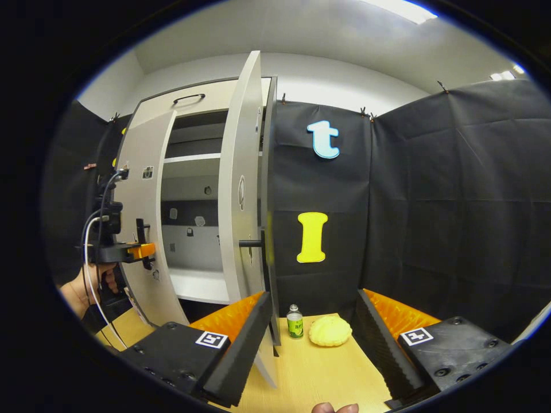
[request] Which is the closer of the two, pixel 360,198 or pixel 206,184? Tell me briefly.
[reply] It's pixel 206,184.
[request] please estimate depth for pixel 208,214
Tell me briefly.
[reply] Close to 412 mm.
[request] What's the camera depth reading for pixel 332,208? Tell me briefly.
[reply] 577 mm from the camera.
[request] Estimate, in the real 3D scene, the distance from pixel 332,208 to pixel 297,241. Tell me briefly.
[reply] They're about 164 mm apart.
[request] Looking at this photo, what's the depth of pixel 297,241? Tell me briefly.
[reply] I'd say 560 mm.
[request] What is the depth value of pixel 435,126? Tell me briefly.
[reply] Depth: 329 mm.
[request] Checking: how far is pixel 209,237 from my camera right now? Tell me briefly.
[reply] Close to 410 mm.
